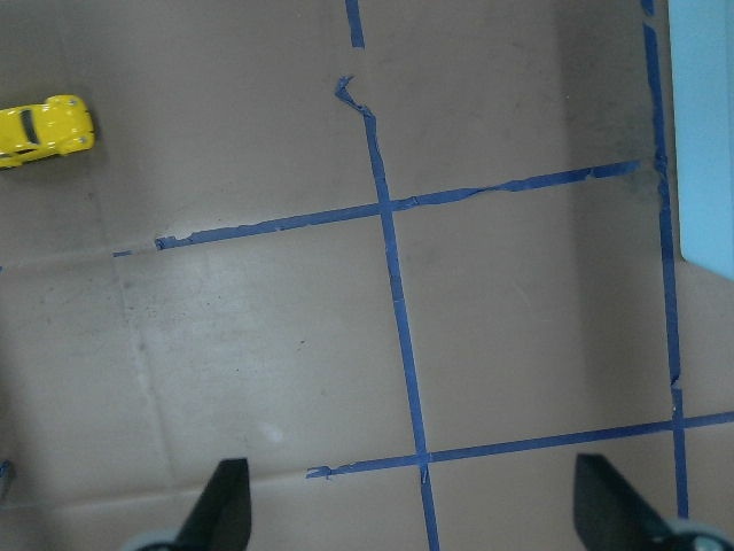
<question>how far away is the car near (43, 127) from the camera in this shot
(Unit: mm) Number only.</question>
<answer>439</answer>
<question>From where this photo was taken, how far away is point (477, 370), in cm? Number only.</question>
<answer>49.0</answer>
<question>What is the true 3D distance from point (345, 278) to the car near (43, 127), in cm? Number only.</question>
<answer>28.2</answer>
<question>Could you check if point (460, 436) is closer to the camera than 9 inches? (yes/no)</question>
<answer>no</answer>
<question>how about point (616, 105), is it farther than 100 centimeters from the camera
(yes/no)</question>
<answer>no</answer>
